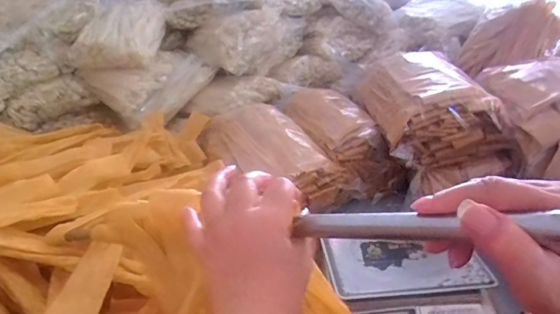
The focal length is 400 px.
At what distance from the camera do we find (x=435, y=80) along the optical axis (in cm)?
107.8

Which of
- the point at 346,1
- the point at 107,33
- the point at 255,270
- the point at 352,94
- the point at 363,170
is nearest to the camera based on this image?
the point at 255,270

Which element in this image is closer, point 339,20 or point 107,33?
point 107,33

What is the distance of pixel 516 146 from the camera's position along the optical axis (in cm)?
107.6

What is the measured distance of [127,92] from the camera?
4.435 ft

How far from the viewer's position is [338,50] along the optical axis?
160.5 cm

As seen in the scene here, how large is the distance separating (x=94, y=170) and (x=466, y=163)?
3.250 ft

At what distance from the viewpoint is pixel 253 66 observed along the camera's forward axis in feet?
4.861

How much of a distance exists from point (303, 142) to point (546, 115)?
620mm

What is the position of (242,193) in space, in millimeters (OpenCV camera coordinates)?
(-30, 29, 324)

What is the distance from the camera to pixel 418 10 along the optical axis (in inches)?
74.19

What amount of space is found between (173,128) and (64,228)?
2.360 ft

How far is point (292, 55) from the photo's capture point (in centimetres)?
162.3

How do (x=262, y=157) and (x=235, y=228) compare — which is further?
(x=262, y=157)

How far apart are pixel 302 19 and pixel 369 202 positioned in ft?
2.697

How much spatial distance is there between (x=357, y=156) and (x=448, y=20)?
98.6 cm

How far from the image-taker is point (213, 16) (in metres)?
1.581

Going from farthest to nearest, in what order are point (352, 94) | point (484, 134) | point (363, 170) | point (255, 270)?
point (352, 94), point (363, 170), point (484, 134), point (255, 270)

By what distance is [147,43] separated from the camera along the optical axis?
53.82 inches

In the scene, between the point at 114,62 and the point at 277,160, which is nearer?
the point at 277,160

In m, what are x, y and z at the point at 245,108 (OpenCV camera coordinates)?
(-0.106, -0.151, 1.241)

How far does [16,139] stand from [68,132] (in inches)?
5.11

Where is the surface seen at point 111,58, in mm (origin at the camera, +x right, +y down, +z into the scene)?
(-561, -328, 1341)
